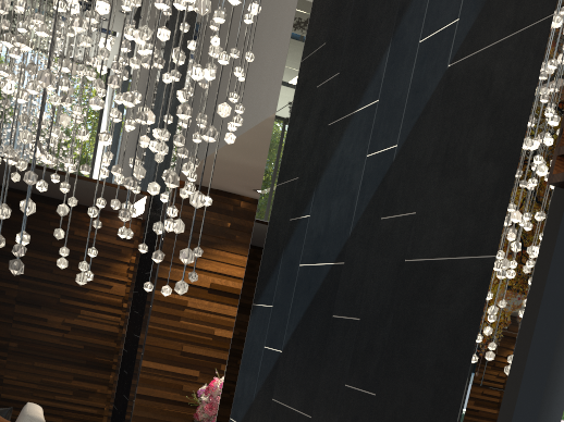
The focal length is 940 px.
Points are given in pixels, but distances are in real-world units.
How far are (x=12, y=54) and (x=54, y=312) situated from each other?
892 cm

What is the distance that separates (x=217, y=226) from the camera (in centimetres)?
810

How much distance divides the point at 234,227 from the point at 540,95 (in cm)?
587

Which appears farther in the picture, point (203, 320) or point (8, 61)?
point (8, 61)

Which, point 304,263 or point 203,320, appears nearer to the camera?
point 304,263

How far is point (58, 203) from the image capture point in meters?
12.0

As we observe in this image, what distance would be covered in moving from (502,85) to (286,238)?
1.79 metres

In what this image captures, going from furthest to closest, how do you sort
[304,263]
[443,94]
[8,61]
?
[8,61] → [304,263] → [443,94]

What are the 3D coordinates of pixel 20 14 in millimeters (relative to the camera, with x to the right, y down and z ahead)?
(-849, -606, 3358)

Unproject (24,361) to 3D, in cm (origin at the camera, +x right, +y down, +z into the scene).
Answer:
(-322, 182, 1171)

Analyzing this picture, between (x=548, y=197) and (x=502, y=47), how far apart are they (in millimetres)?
581

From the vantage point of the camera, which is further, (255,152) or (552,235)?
(255,152)

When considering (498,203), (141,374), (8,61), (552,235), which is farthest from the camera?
(8,61)

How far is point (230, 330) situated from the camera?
26.4ft

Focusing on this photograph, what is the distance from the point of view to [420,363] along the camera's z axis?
257 centimetres

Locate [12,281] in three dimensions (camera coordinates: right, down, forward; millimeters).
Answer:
(-3304, 841, 11758)

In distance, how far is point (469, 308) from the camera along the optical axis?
2385 mm

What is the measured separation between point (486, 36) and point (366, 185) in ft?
2.56

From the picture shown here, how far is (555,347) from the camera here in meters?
1.95

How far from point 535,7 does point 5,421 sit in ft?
17.3

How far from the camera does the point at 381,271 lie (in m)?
3.04

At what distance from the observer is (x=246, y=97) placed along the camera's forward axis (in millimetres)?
5761

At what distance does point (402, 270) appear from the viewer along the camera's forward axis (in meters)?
2.87
